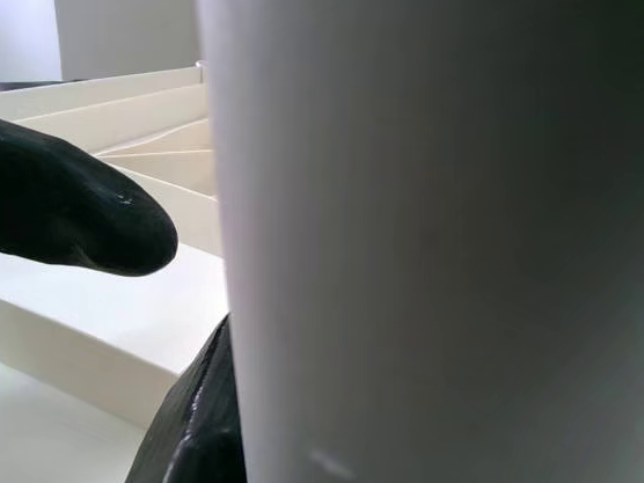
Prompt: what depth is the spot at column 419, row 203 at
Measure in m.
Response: 0.048

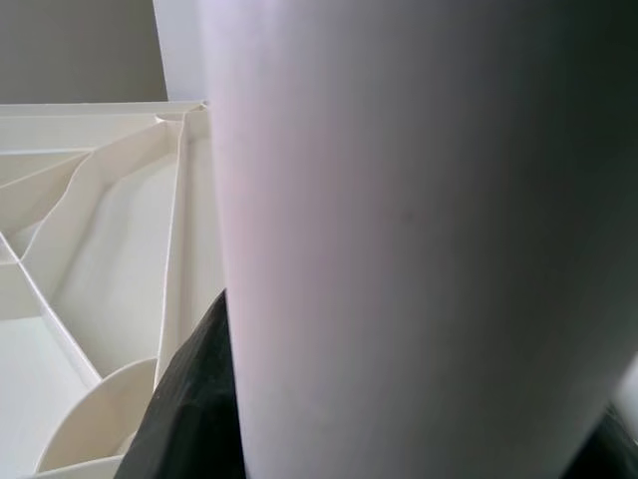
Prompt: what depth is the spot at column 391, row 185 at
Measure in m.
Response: 0.049

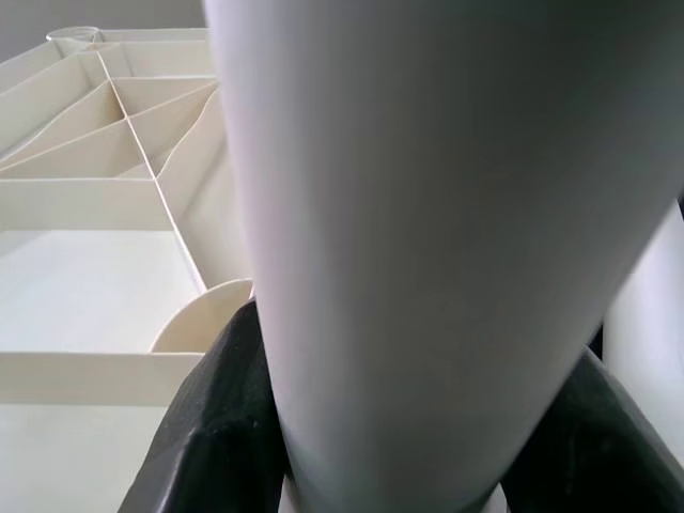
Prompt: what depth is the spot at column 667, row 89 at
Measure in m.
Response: 0.039

